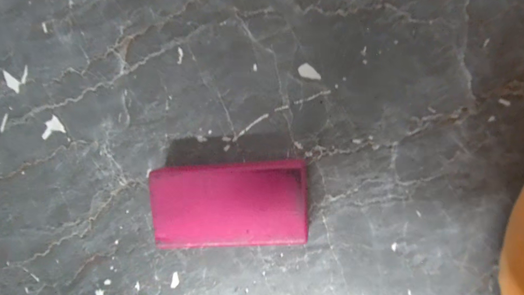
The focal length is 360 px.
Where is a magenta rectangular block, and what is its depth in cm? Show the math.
Pixel: (214, 204)
Endpoints: (151, 211), (306, 201)
Size in the image = √((306 − 151)² + (211 − 201)²) = 155 px
Actual size ≈ 6.0 cm
Depth = focal length × actual size / size in the image = 360 × 6.0 / 155 = 13.9 cm
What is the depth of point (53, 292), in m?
0.167
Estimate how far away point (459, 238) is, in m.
0.147
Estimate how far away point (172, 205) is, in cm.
13.9
